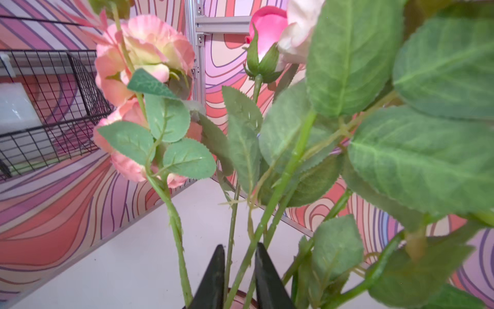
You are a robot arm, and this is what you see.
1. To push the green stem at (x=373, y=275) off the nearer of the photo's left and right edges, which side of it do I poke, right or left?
Left
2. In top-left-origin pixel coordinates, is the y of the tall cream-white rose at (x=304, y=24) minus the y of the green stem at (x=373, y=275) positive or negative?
Negative
